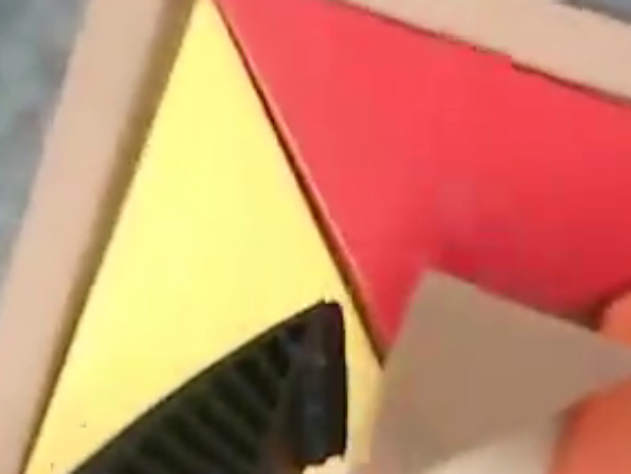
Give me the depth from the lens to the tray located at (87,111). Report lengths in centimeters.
about 14.7 centimeters
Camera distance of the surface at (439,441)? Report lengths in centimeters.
about 14.3 centimeters
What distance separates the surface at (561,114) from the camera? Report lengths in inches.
about 5.5 inches
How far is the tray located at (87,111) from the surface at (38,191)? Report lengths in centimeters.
about 1.3 centimeters
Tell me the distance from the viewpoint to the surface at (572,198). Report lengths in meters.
about 0.142 meters
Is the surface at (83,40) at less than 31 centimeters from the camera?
yep
